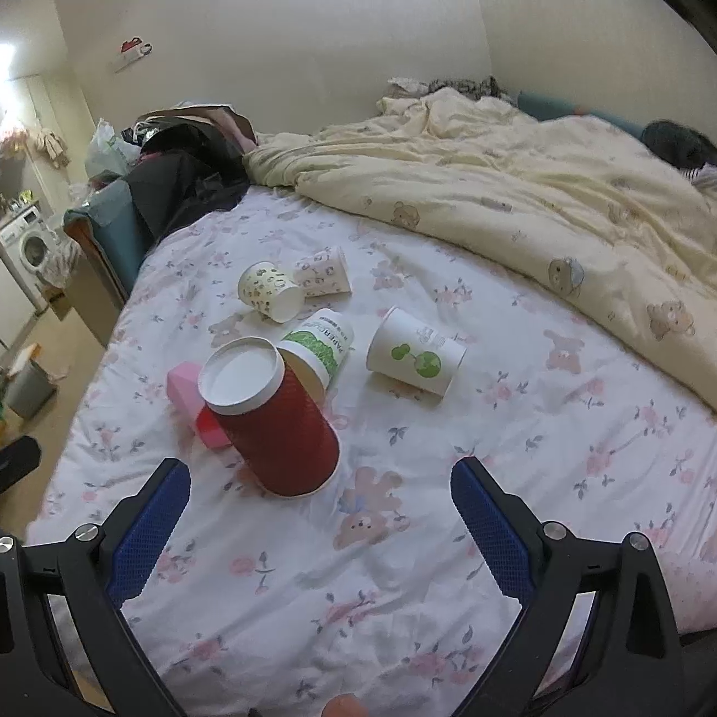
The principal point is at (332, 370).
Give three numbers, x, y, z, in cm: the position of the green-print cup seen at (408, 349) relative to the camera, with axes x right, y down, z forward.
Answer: [8.0, -1.5, 29.9]
